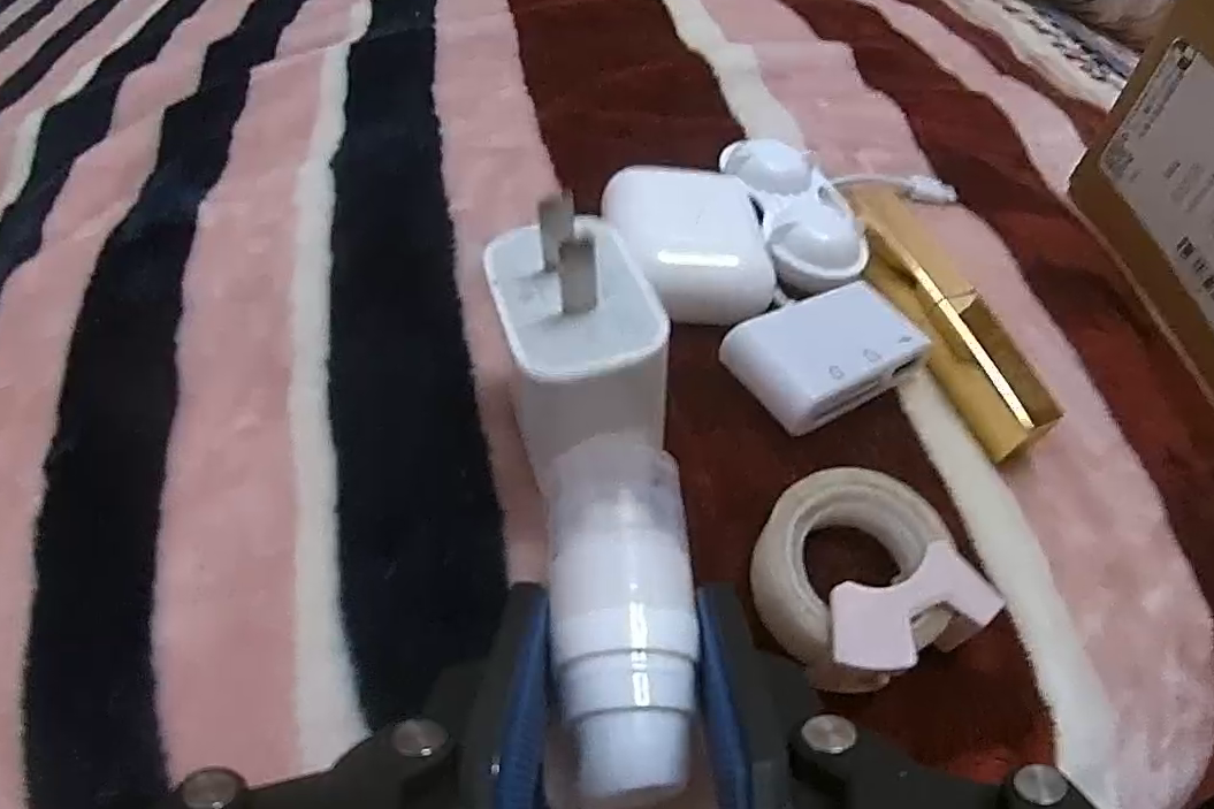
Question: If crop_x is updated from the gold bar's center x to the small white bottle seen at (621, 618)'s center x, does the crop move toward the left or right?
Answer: left

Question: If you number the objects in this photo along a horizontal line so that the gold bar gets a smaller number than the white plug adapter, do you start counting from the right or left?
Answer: right

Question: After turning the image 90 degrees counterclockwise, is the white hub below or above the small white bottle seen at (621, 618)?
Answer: above

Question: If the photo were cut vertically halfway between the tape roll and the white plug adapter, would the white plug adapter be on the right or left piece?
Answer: left

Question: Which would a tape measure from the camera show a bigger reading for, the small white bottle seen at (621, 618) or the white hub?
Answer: the white hub

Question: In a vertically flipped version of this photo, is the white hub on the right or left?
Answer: right

